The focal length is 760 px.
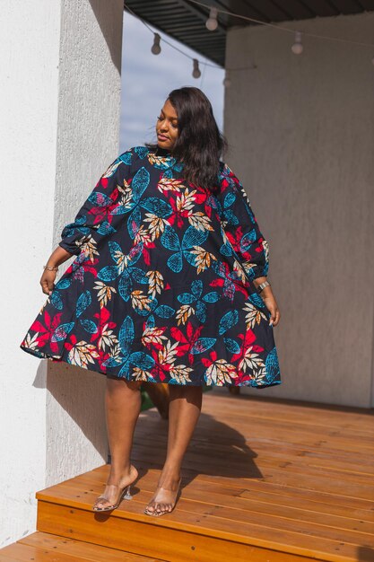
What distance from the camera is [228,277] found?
2652 mm

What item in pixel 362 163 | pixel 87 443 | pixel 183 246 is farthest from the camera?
pixel 362 163

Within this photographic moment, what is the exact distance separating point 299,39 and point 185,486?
2789 mm

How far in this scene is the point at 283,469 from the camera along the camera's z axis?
323 cm

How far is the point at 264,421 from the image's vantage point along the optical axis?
4320mm

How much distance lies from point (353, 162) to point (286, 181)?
1.54 ft

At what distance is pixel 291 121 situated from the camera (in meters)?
5.15

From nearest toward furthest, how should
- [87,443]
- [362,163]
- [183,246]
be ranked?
[183,246] → [87,443] → [362,163]

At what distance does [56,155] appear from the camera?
2.83 meters

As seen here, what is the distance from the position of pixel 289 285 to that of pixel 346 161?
0.90 metres

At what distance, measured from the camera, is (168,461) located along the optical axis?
263 centimetres

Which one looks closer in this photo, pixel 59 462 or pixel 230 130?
pixel 59 462

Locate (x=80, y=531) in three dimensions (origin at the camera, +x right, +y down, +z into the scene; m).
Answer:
(-0.38, 0.90, 2.74)

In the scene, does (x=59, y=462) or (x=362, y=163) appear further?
(x=362, y=163)

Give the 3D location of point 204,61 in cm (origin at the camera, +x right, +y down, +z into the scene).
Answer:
(14, -176, 614)

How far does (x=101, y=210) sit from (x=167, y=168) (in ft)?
0.88

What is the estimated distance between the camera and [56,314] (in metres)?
2.64

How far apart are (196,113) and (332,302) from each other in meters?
2.78

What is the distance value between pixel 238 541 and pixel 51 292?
1.04 metres

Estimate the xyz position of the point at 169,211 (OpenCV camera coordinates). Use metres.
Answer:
(-0.06, -0.23, 2.57)

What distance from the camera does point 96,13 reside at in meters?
3.01

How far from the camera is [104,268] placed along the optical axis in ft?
8.57

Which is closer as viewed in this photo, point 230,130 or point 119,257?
point 119,257
